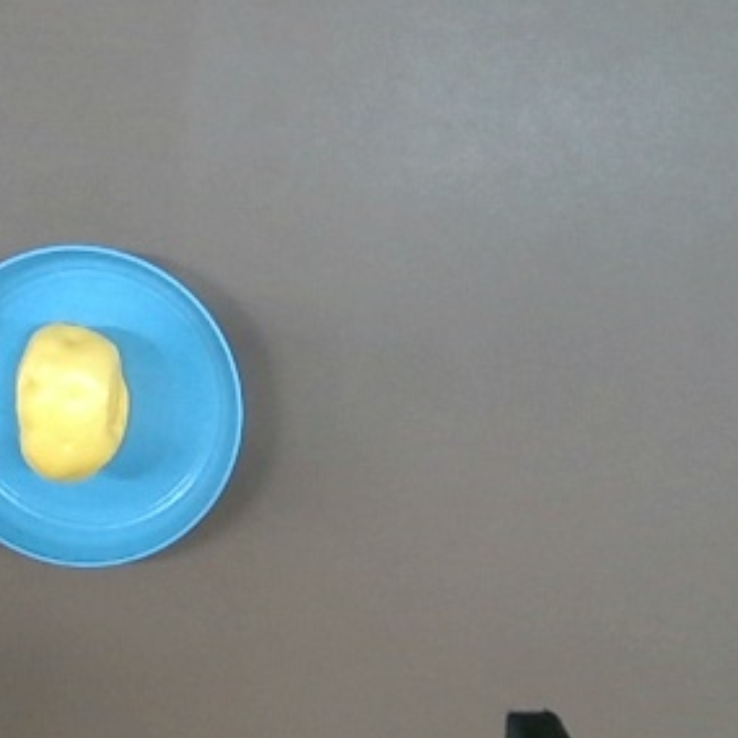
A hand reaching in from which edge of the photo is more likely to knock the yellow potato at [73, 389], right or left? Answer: left
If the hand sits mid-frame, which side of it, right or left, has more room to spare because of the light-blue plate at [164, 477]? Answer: right
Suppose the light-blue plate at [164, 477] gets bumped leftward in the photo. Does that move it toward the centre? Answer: no
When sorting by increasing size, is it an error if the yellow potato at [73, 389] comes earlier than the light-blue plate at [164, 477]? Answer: no
